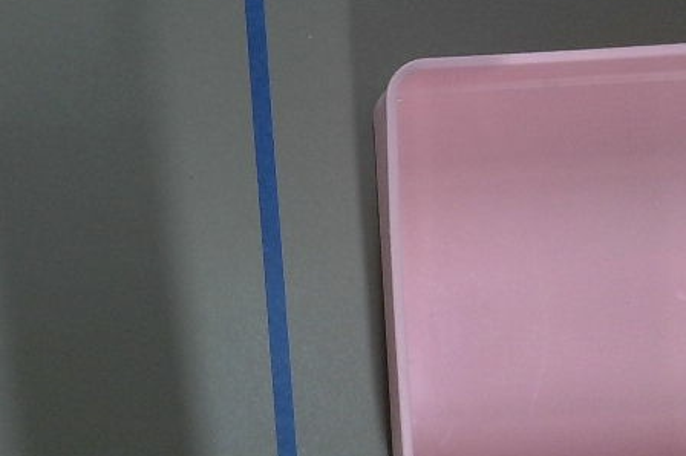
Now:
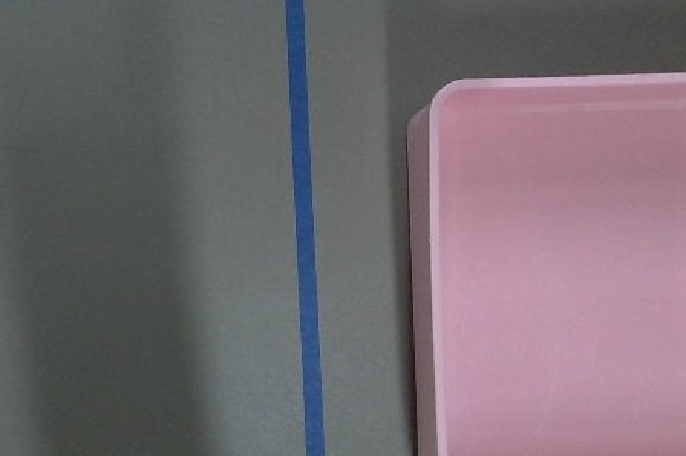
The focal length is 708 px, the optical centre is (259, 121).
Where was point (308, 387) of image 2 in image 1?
[277, 382]
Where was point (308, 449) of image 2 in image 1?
[279, 444]
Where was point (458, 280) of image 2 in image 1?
[430, 267]
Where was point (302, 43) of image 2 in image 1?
[262, 23]
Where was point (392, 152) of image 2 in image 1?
[359, 135]
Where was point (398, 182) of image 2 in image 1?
[366, 167]
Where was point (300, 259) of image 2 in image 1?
[266, 249]
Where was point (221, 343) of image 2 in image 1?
[186, 338]
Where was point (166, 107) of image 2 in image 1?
[121, 95]
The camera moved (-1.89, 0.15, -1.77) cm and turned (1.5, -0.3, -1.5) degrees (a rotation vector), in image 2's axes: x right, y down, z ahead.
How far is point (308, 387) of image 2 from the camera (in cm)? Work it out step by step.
Match in image 1: (277, 382)
Lens distortion: small
Without the rotation = (277, 382) rotated by (-1.5, 0.3, 1.5) degrees = (274, 404)
Disparity in x = 274 − 308 = -34 px
Pixels from centre = 274 − 259 = 15 px
Depth = (focal length × move right − pixels from centre × move ahead) ÷ disparity = (708 × (-1.89) − 15 × (-1.77)) ÷ (-34) = (-1338.12 − (-26.55)) ÷ (-34) = -1311.57 ÷ (-34) = 38.6 cm
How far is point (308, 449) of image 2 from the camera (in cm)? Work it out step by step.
Match in image 1: (279, 444)
Lens distortion: small
Without the rotation = (279, 444) rotated by (-1.5, 0.3, 1.5) degrees = (274, 467)
Disparity in x = 274 − 308 = -34 px
Pixels from centre = 274 − 259 = 15 px
Depth = (focal length × move right − pixels from centre × move ahead) ÷ disparity = (708 × (-1.89) − 15 × (-1.77)) ÷ (-34) = (-1338.12 − (-26.55)) ÷ (-34) = -1311.57 ÷ (-34) = 38.6 cm
